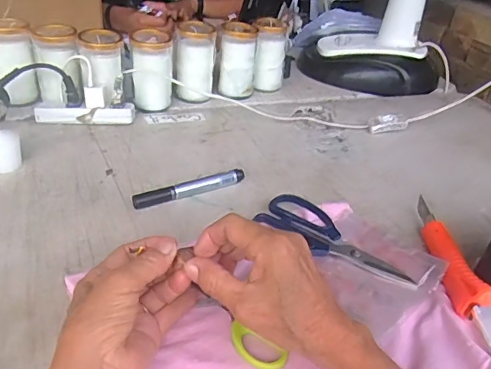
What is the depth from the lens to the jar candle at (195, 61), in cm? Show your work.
Edges: (197, 20), (193, 102)
Physical size across the line of sight ≈ 13.5 cm
Apparent size = √((197 − 193)² + (102 − 20)²) = 82 px
Focal length ≈ 470 px
Distance = focal length × physical size / apparent size = 470 × 13.5 / 82 = 77.4 cm
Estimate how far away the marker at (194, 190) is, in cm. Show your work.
Edges: (132, 203), (244, 174)
Physical size across the line of sight ≈ 13.1 cm
Apparent size = √((244 − 132)² + (203 − 174)²) = 116 px
Distance = focal length × physical size / apparent size = 470 × 13.1 / 116 = 53.1 cm
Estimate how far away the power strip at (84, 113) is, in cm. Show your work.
Edges: (33, 113), (135, 113)
Physical size across the line of sight ≈ 14.8 cm
Apparent size = 135 − 33 = 102 px
Distance = focal length × physical size / apparent size = 470 × 14.8 / 102 = 68.2 cm
